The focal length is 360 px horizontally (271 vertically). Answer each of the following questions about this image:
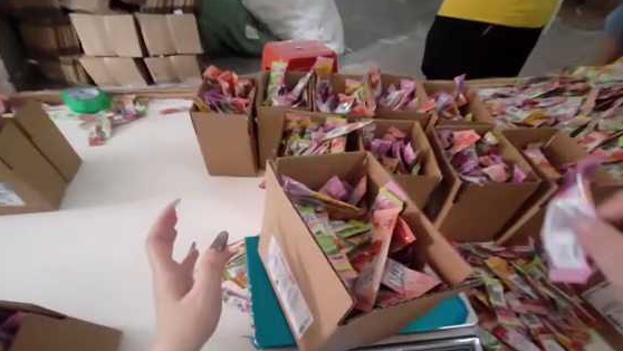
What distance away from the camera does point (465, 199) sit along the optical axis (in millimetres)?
551

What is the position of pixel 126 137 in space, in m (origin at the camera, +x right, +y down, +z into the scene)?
(-0.459, -0.115, 0.940)

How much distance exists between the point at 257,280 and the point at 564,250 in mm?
319

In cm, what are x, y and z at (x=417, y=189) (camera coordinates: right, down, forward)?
(16.5, 3.3, 57.0)

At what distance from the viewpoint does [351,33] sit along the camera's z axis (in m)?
3.318

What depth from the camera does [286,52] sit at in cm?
189.8

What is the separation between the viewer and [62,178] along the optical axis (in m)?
0.744

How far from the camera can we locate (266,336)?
0.352m

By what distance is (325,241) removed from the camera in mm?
308

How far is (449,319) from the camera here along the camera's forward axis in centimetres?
38.7

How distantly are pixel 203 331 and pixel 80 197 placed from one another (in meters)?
0.635

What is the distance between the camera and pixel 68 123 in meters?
0.976

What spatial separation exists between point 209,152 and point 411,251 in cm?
53.8

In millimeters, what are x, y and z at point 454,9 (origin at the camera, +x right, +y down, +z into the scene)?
(369, -542, 1122)

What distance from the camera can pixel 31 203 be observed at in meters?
0.660
